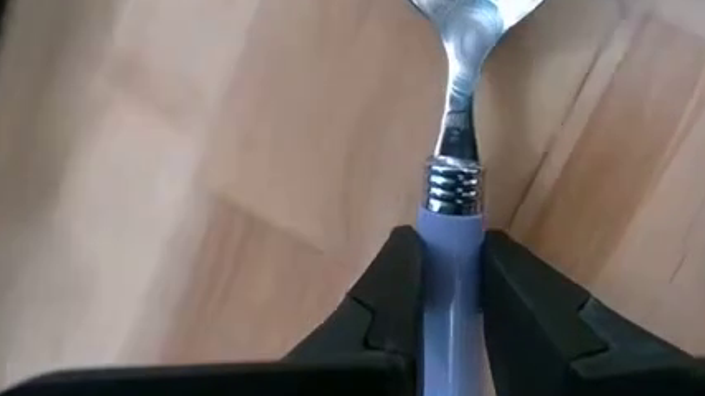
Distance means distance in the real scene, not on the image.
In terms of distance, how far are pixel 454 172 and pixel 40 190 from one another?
107 mm

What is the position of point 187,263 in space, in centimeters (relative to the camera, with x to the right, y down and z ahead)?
(-3.9, 1.5, 13.6)

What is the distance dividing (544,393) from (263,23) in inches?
3.49

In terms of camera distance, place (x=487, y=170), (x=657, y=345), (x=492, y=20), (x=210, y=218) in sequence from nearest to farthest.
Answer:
(x=657, y=345)
(x=492, y=20)
(x=487, y=170)
(x=210, y=218)

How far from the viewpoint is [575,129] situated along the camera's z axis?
10.2 centimetres

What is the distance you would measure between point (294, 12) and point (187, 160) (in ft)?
0.141

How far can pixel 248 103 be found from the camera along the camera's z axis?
12.0 cm

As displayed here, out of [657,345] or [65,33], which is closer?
[657,345]

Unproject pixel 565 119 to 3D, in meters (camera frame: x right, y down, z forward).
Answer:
(0.043, -0.016, 0.102)

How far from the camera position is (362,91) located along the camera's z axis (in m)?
0.112

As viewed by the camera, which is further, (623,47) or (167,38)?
(167,38)

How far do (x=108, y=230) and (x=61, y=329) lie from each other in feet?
0.110

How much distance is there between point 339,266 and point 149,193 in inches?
1.92

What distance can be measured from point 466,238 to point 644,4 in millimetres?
55

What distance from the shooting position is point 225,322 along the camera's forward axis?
13.8cm

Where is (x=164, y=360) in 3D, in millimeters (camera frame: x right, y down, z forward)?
(-47, 41, 146)

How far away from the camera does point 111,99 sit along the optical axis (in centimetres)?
12.9

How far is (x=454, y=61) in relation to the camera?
0.090 meters

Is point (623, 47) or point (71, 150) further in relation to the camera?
point (71, 150)

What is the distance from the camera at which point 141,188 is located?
0.134m

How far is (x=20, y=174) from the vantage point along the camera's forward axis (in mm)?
142

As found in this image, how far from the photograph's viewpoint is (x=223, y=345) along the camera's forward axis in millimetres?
140

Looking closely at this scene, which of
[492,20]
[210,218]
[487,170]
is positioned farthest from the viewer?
[210,218]
